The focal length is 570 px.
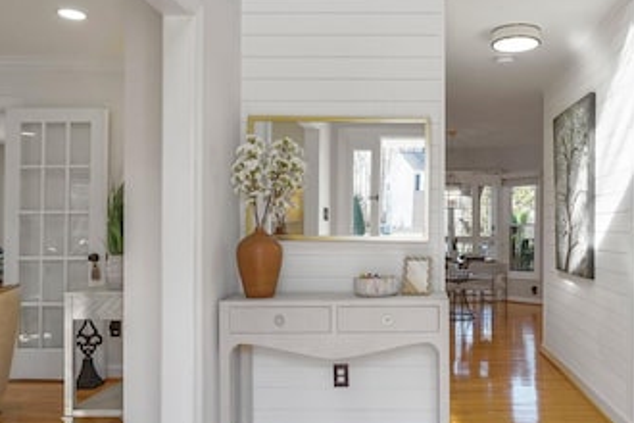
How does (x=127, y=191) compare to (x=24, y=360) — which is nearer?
(x=127, y=191)

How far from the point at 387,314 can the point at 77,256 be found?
3137 millimetres

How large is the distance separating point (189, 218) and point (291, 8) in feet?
4.31

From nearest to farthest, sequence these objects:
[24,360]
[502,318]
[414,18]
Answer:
[414,18]
[24,360]
[502,318]

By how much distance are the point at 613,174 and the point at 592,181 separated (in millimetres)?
393

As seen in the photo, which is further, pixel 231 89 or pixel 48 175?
pixel 48 175

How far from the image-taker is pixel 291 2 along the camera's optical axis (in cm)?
321

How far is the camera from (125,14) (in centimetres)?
327

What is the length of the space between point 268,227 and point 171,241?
1.75 ft

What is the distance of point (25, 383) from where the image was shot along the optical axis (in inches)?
193

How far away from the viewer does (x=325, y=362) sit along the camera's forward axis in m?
3.17

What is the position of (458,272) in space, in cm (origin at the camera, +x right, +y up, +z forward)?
(182, -77, 709)

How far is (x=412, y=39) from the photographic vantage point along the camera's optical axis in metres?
3.07

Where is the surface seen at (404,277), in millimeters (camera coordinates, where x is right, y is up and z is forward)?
(477, -352, 3013)

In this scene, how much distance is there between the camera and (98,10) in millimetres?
3928

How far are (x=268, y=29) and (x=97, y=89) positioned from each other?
230 cm

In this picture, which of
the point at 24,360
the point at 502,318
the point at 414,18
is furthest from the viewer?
the point at 502,318

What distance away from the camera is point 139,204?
3256 millimetres

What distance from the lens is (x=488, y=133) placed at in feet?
24.4

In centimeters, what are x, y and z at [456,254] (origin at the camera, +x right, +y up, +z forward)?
(221, -68, 873)

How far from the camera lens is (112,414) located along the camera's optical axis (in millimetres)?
3470

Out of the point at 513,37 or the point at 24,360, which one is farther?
the point at 24,360

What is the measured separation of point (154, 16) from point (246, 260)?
1.40 metres
